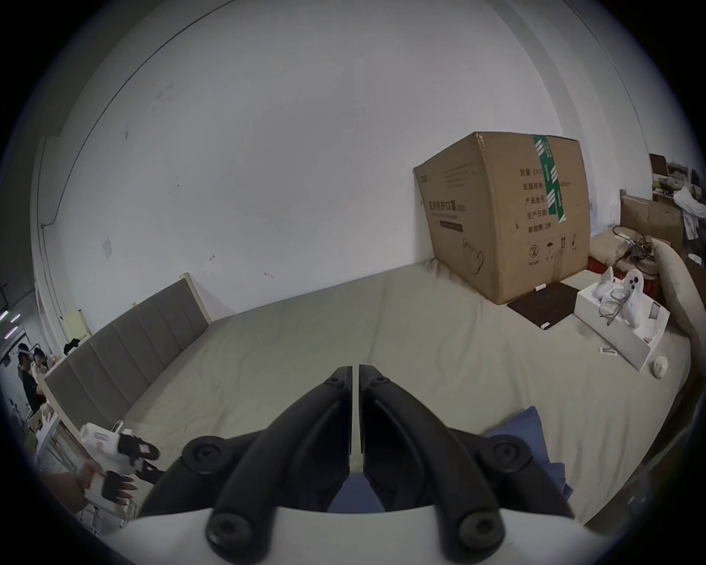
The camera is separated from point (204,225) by 103 cm.
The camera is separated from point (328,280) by 115 cm.
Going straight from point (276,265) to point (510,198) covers 111 cm.
